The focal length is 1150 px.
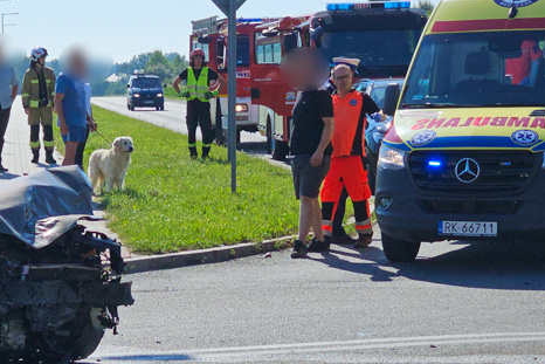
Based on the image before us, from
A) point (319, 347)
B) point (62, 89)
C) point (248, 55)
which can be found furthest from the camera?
point (248, 55)

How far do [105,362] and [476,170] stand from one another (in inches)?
175

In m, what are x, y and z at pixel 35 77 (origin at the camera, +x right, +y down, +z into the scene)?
(-3.90, -1.72, 18.96)

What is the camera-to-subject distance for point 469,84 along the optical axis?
11286 mm

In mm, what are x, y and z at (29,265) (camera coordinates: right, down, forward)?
(-1301, 444, 6134)

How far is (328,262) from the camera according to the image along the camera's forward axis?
11364mm

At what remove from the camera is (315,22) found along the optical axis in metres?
20.0

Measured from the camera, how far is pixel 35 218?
6.37 metres

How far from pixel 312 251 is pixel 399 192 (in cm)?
183

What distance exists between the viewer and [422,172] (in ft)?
34.4

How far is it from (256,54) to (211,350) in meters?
18.6

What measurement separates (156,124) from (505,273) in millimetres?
34121

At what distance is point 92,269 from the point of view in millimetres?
6399

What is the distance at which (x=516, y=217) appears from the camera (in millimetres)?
10172

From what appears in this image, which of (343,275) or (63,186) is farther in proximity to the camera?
(343,275)

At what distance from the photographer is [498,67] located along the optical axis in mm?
11280

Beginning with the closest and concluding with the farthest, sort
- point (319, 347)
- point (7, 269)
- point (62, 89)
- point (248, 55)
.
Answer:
point (7, 269), point (319, 347), point (62, 89), point (248, 55)

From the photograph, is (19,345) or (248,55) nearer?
(19,345)

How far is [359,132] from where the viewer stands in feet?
40.1

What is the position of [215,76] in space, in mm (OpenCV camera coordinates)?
(-1099, -2034, 22388)

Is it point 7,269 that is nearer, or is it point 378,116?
point 7,269

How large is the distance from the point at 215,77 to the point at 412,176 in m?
12.3

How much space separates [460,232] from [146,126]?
100ft
